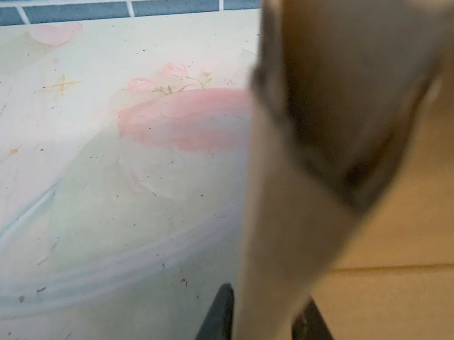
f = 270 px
From the camera's view, if a tape measure were pulled out from the yellow cross at (60, 85) to reach the gripper, which way would it extend, right or left?
Options: left | right
right
Would you disagree or agree that, from the camera's view, the pink heart at (55, 35) is not on the gripper's left?
Options: disagree | agree
disagree
